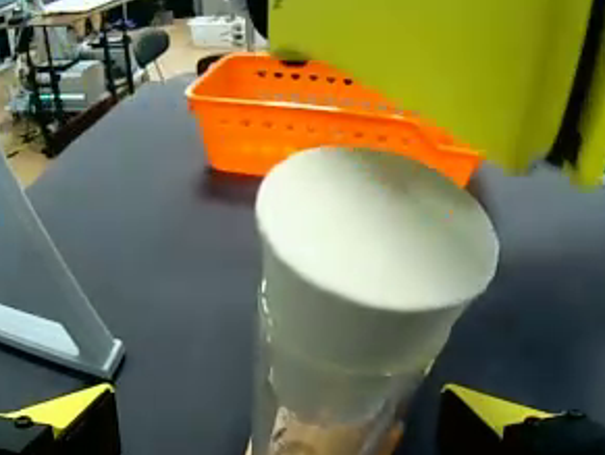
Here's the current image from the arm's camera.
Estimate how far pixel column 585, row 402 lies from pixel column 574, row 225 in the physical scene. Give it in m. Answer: 0.228
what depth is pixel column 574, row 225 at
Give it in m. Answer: 0.416
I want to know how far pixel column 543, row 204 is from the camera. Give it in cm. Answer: 44.3
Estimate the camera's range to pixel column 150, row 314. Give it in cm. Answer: 30.1
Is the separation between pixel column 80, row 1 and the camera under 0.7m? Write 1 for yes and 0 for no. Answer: 0
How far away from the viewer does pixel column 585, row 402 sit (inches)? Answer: 9.8
